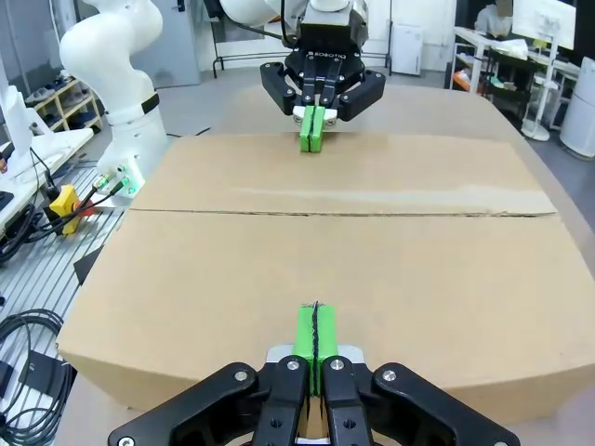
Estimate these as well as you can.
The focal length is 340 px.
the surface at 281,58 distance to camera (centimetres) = 356
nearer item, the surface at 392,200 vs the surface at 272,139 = surface at 392,200
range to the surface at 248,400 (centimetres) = 10
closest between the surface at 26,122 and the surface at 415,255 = surface at 415,255
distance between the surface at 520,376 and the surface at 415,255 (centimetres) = 10
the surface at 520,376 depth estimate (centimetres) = 13
